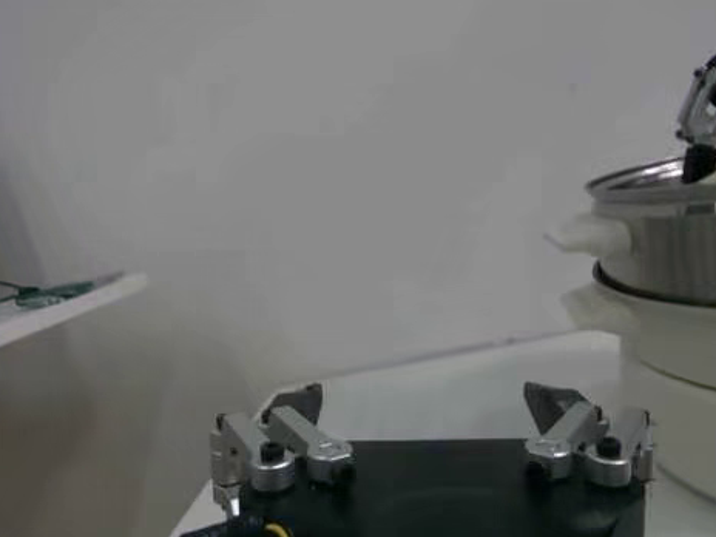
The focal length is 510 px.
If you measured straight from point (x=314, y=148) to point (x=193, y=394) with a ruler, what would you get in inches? 16.2 inches
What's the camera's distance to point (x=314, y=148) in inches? 27.2 inches
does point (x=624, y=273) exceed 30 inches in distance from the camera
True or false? false
